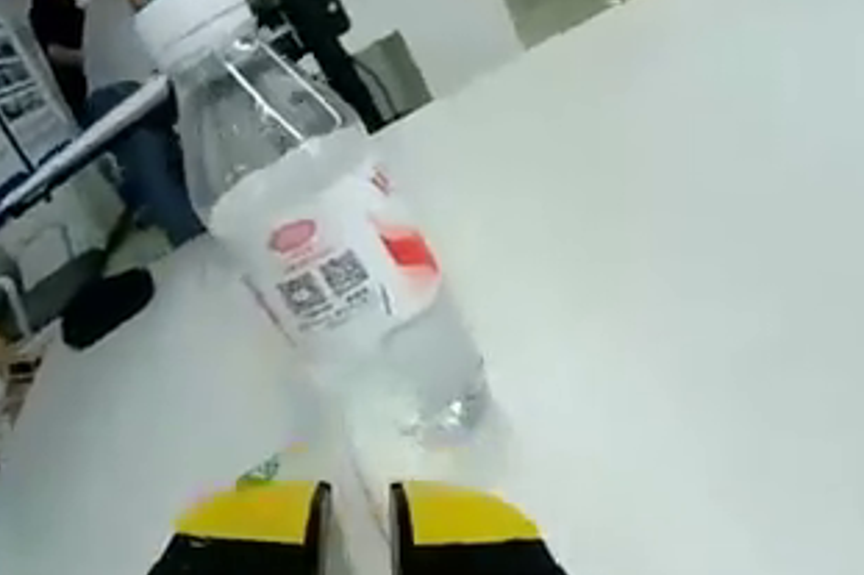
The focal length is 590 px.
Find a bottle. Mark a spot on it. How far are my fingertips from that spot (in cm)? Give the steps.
Where the fingertips would meet: pixel (400, 460), depth ≈ 12.8 cm
Bottle: pixel (290, 193), depth ≈ 15.2 cm
Forward = object depth − fingertip depth = 15.2 − 12.8 = 2.4 cm
Right of the fingertips ≈ -2.8 cm
Down from the fingertips ≈ -6.3 cm
Distance = √(forward² + right² + down²) = √(2.4² + (-2.8)² + (-6.3)²) = 7.3 cm
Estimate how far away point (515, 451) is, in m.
0.19
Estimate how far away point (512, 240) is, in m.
0.30
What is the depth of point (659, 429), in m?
0.16
